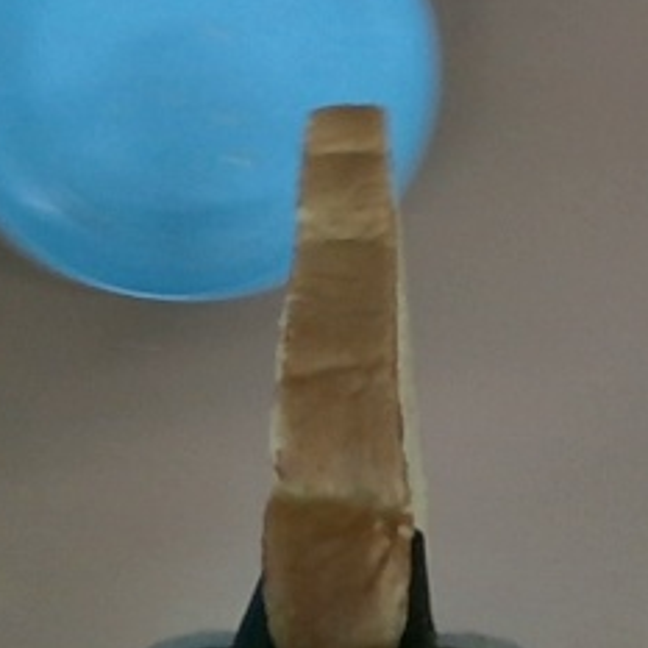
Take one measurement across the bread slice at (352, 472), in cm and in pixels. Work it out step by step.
Physical size ~ 1.8 cm
Endpoints: (277, 467), (419, 478)
Size in pixels = sqrt((419 - 277)**2 + (478 - 467)**2) = 142 px
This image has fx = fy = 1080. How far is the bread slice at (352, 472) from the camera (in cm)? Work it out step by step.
Depth = focal length * physical size / size in pixels = 1080 * 1.8 / 142 = 13.7 cm
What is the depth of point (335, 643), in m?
0.122
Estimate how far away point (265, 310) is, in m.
0.523
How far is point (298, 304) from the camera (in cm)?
16.1
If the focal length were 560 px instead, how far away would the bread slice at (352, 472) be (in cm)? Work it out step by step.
Depth = focal length * physical size / size in pixels = 560 * 1.8 / 142 = 7.1 cm
